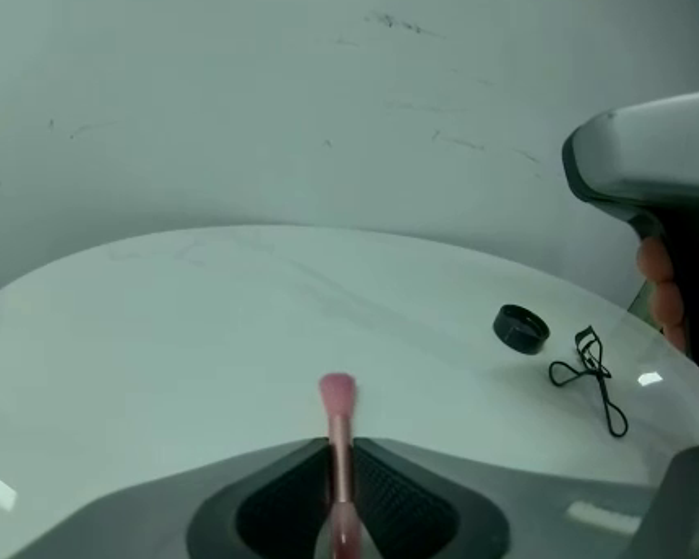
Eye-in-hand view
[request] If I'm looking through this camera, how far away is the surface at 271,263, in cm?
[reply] Approximately 25.3 cm.
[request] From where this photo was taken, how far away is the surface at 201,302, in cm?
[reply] Maybe 18.2 cm.
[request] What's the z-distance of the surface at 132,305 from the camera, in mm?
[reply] Estimated at 165 mm.
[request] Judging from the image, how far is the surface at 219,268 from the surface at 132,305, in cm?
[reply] Just about 9.0 cm.
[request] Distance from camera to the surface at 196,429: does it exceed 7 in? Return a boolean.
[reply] false
